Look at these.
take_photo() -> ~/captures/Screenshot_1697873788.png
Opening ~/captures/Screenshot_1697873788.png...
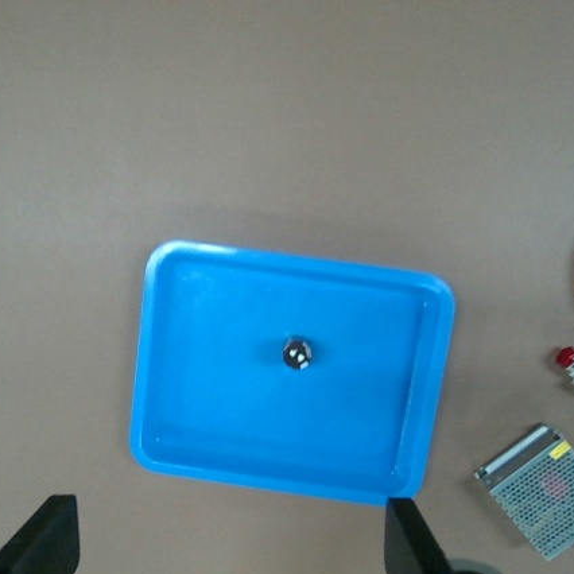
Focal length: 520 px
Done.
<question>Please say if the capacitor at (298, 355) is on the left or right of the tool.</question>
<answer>right</answer>
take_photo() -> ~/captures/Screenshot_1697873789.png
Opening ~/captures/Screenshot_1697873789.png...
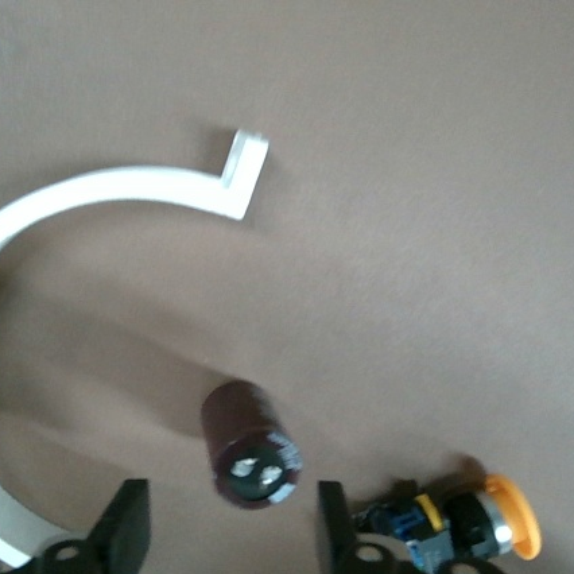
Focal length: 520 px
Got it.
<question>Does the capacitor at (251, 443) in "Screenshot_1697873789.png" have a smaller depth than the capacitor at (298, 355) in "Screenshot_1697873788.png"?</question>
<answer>Yes</answer>
